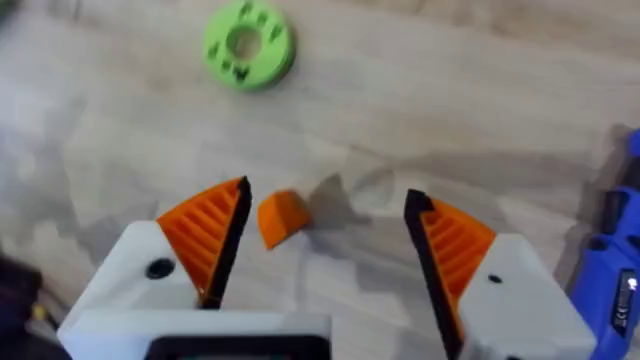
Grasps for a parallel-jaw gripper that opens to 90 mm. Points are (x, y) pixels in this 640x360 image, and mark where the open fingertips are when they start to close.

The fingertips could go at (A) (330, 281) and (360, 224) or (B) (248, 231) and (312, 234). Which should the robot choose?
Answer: B

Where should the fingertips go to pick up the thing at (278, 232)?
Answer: [[249, 248], [312, 199]]

